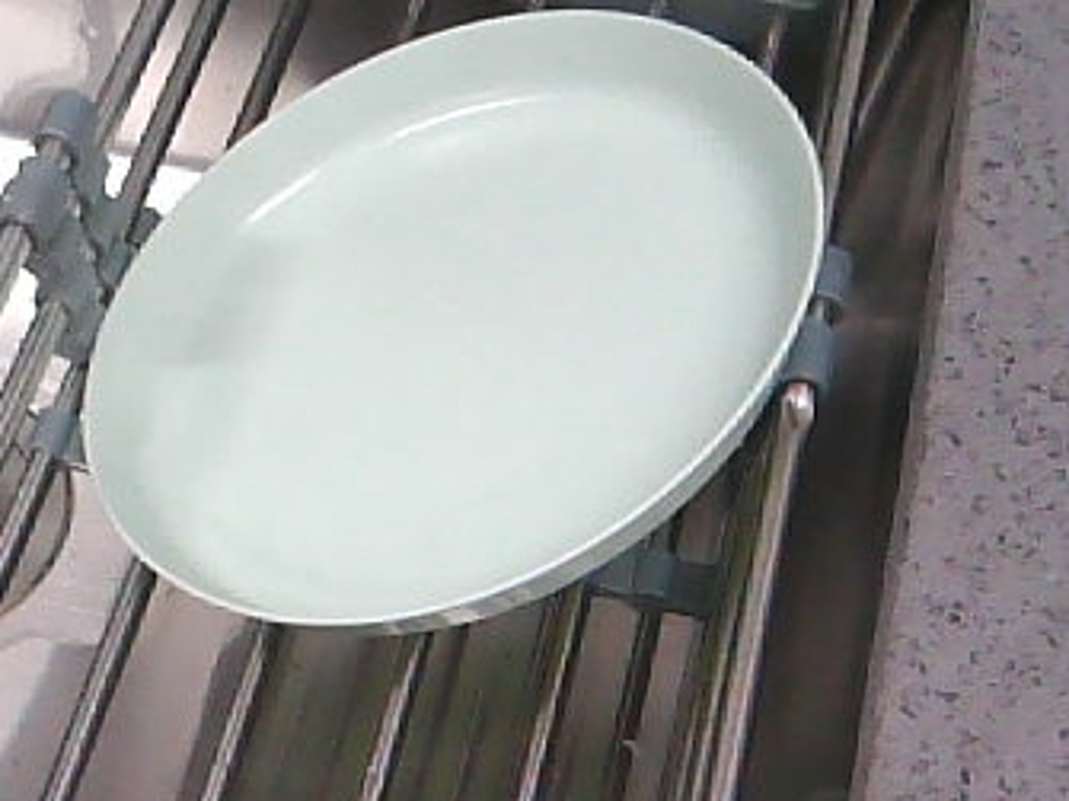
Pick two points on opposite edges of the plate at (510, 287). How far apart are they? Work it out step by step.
Real size ≈ 17.2 cm
Edges: (141, 557), (781, 91)
Size in pixels = √((781 - 141)² + (557 - 91)²) = 792 px
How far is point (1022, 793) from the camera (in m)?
0.27
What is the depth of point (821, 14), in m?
0.43
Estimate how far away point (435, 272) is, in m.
0.39
